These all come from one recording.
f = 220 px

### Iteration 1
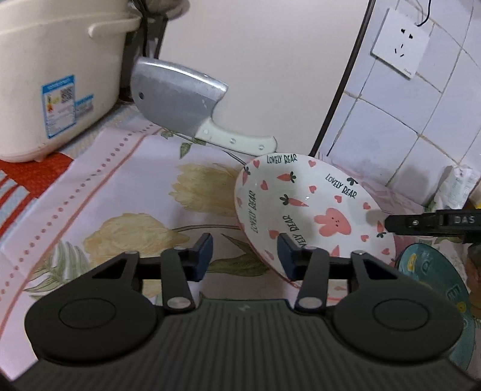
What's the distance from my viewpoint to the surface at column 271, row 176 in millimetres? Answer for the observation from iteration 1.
~274 mm.


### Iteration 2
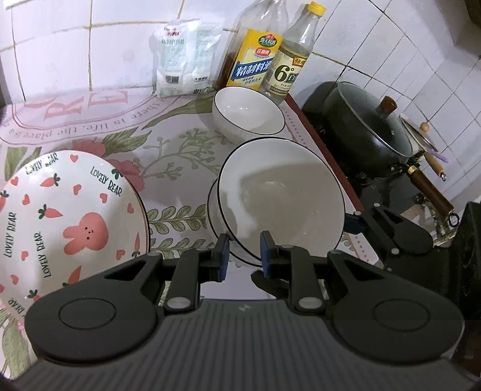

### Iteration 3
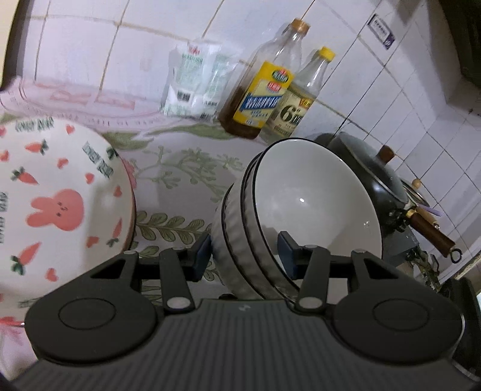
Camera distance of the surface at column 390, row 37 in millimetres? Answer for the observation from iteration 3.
~401 mm.

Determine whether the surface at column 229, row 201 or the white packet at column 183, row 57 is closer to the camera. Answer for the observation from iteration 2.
The surface at column 229, row 201.

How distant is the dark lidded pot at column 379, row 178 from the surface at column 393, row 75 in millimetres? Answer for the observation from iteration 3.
~380 mm.

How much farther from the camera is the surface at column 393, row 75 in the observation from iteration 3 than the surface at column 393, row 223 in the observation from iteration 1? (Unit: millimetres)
298 mm.

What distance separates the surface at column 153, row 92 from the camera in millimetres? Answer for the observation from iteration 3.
~375 mm.

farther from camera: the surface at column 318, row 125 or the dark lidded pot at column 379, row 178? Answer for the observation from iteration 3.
The surface at column 318, row 125.

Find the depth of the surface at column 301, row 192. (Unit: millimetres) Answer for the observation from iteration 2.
~218 mm.

